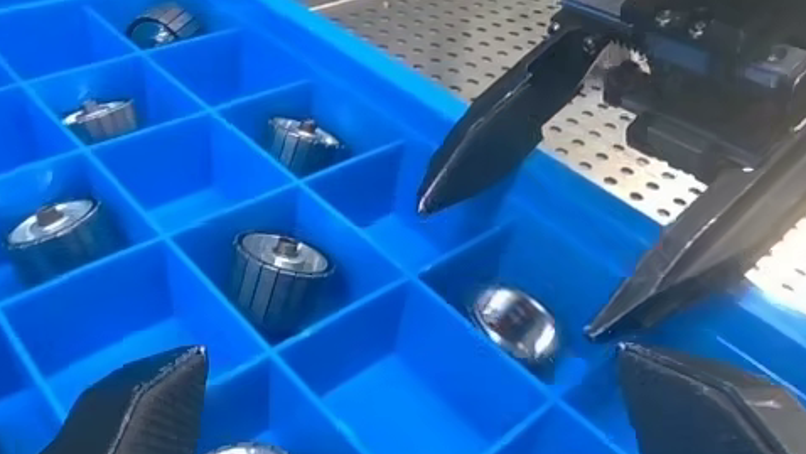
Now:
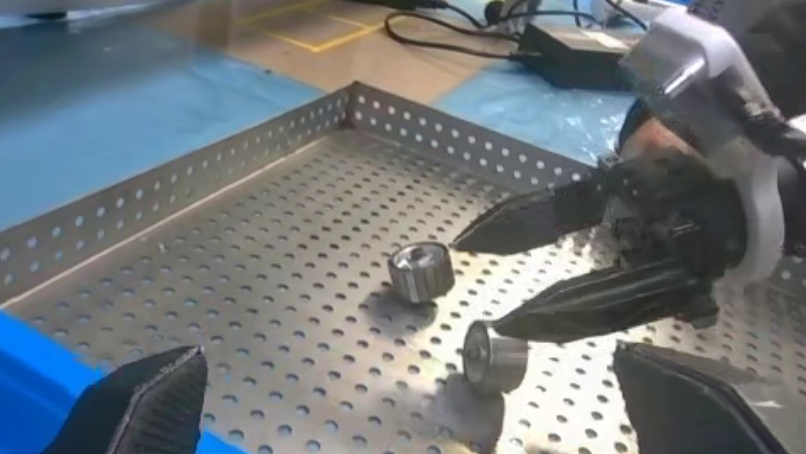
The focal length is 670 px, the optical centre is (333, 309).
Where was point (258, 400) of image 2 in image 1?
hidden
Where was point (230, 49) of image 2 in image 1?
out of view
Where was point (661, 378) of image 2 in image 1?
on the gripper
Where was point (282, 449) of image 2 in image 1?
hidden
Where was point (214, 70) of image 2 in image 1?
out of view
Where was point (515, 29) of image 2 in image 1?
out of view
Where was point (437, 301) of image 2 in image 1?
hidden
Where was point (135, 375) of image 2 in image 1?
on the gripper
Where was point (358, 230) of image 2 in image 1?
hidden
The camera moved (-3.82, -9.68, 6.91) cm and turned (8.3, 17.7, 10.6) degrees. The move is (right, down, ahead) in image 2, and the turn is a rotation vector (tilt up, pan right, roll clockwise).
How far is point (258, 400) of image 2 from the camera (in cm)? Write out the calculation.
Match in image 1: hidden, so can't triangulate
Estimated depth ≈ 31.0 cm
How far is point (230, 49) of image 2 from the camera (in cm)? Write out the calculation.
Match in image 1: out of view, so can't triangulate
Estimated depth ≈ 72.2 cm
